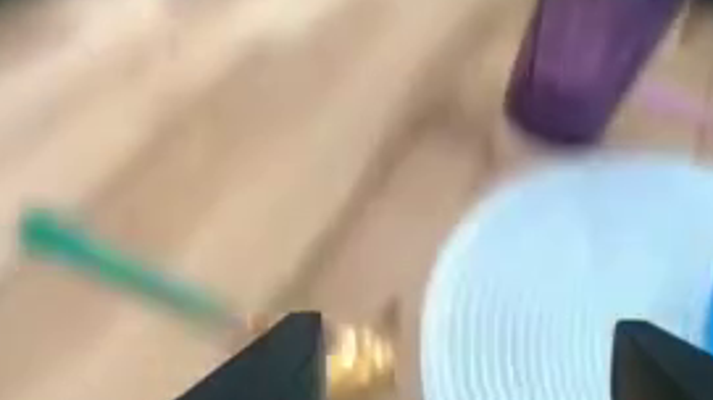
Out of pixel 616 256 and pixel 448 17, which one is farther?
pixel 448 17

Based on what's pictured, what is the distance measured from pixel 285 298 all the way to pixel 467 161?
0.12 m

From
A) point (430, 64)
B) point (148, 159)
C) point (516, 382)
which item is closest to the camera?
point (516, 382)

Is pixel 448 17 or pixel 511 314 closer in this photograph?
pixel 511 314

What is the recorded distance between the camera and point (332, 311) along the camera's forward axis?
325 millimetres

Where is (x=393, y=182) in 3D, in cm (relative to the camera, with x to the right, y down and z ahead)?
(1.7, -0.7, 37.6)

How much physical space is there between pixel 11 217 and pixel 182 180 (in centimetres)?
6.6

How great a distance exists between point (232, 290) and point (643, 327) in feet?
0.78

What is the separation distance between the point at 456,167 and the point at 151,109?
0.453ft

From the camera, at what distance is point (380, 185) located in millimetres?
373

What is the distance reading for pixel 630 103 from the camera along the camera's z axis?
442 millimetres

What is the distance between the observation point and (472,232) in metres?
0.36

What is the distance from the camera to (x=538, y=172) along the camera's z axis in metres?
0.39

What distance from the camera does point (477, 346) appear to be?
325 mm

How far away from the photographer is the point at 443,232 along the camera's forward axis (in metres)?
0.36

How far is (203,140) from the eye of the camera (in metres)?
0.37

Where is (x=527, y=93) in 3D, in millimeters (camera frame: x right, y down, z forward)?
(85, -53, 419)

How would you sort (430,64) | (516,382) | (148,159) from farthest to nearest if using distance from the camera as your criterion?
(430,64) → (148,159) → (516,382)

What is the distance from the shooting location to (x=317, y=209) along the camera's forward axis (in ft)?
1.17

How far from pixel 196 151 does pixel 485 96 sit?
0.487 ft

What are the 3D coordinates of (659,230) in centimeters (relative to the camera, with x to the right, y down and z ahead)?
(13.9, 1.4, 38.2)

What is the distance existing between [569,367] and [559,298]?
32 mm
